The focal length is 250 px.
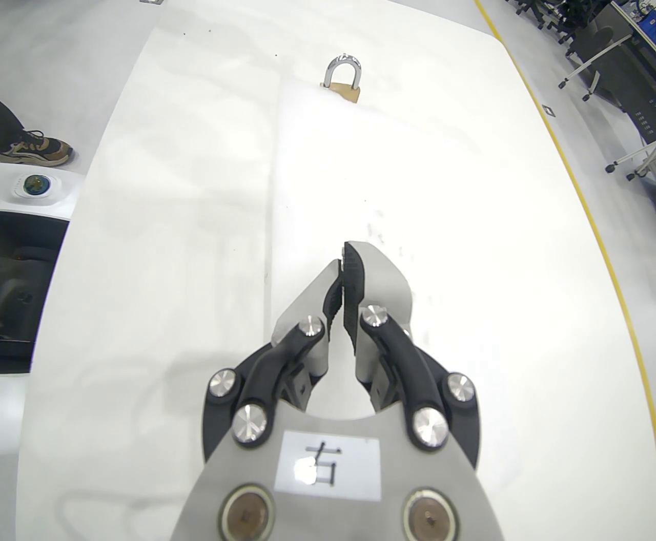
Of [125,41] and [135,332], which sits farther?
[125,41]

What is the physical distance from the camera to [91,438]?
0.141 meters

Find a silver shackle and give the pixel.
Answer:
(344, 59)

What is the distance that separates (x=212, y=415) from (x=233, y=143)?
253 millimetres

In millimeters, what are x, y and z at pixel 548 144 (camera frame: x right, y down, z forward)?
(349, -169, 363)

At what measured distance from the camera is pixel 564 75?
2.301 metres

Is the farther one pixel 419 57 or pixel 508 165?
pixel 419 57

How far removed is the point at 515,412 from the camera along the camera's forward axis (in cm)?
20.0

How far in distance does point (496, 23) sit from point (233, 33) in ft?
11.664

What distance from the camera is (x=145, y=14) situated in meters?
1.267

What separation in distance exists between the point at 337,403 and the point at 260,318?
86mm

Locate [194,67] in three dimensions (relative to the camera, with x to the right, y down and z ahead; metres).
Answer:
(-0.160, -0.224, 0.284)

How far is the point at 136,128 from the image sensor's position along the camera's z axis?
23.7 centimetres

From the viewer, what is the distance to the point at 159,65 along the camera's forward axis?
0.910 ft

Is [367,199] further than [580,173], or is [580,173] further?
[580,173]

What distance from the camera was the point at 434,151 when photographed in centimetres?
30.0

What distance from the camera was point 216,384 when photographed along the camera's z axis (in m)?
0.068

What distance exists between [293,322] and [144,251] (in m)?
0.175
